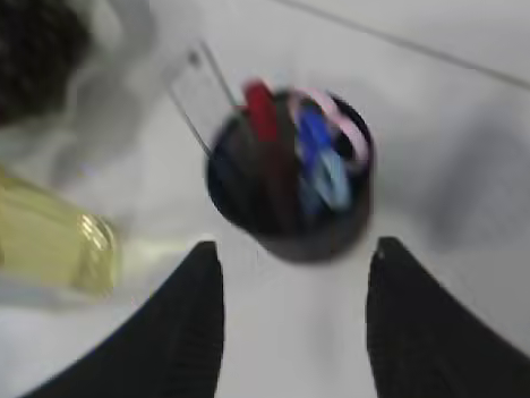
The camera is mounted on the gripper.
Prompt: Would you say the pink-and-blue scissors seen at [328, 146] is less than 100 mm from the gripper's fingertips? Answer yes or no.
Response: no

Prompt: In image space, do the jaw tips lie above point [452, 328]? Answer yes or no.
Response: yes

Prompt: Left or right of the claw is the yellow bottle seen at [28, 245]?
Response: left

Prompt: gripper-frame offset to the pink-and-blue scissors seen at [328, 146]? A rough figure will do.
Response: right by 19 mm, down by 34 mm and forward by 128 mm

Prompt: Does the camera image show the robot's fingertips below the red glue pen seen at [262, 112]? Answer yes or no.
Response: yes

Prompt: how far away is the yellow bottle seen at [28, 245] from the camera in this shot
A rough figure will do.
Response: ~270 mm

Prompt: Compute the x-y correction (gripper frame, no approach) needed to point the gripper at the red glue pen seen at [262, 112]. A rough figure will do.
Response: left by 12 mm and down by 27 mm

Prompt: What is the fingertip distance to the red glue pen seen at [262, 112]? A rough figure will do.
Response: ~156 mm

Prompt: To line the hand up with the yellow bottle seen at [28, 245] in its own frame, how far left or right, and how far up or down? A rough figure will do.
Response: left by 125 mm and down by 85 mm

